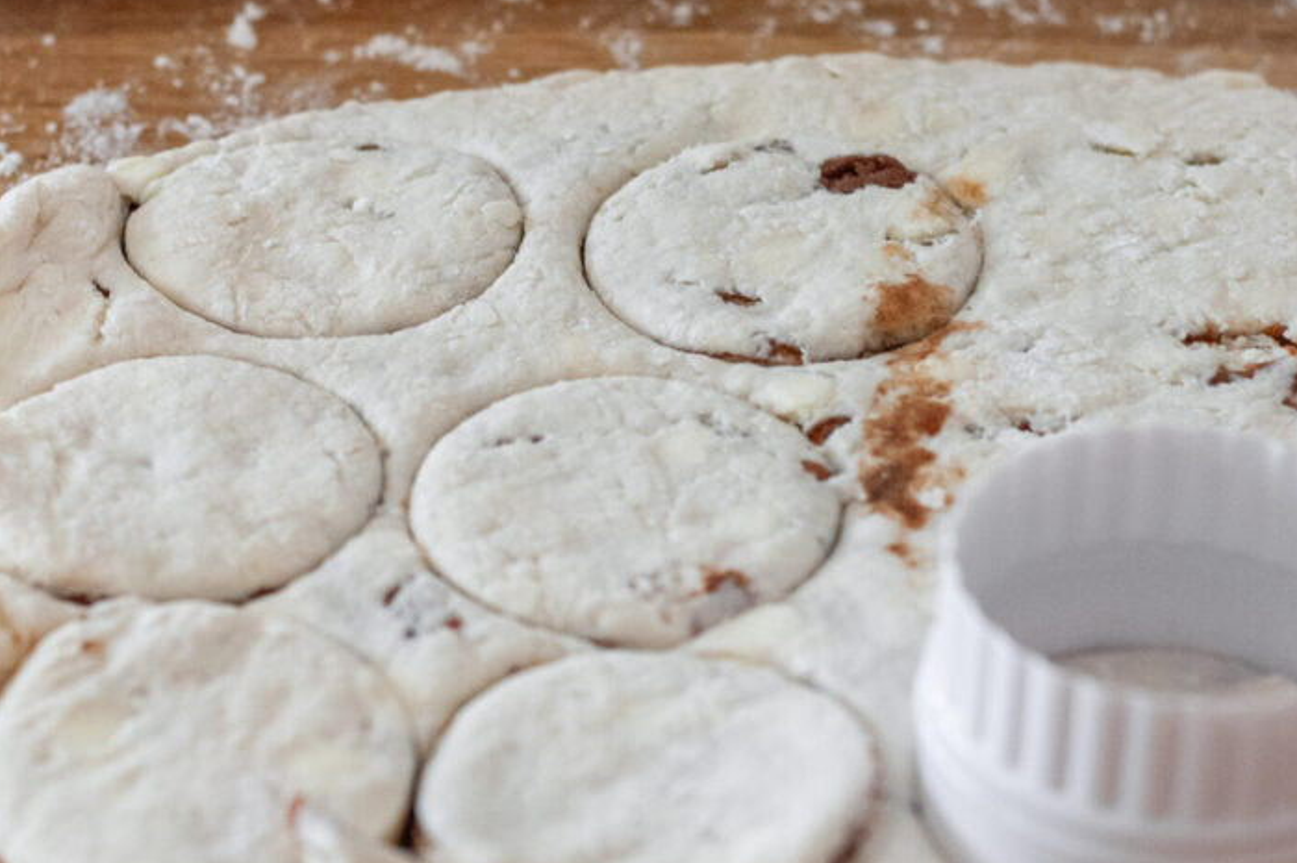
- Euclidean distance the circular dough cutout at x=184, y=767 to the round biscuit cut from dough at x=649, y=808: 7.1 centimeters.
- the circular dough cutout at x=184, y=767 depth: 47.0 centimeters.
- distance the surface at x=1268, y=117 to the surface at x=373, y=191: 17.2 centimeters.
